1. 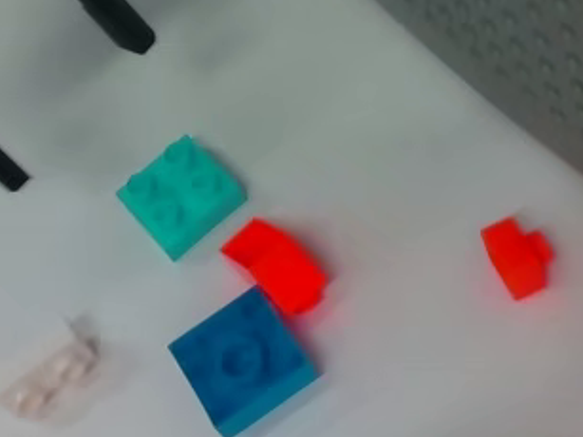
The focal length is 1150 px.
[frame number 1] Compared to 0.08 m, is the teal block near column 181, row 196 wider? No
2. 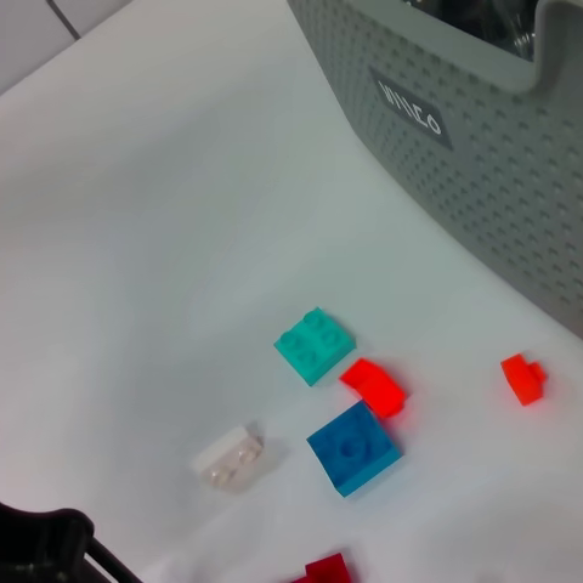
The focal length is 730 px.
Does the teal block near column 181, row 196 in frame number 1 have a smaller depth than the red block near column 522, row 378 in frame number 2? No
